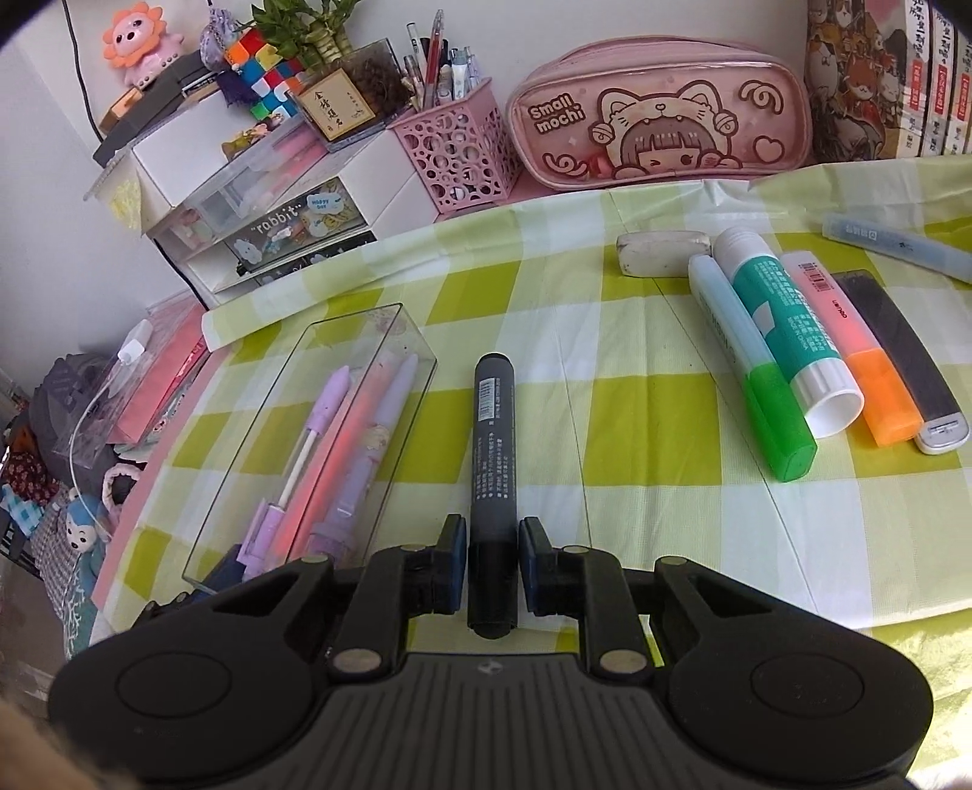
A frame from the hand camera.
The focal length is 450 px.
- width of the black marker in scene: 15 millimetres
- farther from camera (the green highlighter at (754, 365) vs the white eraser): the white eraser
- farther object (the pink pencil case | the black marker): the pink pencil case
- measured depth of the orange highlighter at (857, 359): 137 millimetres
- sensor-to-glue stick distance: 146 millimetres
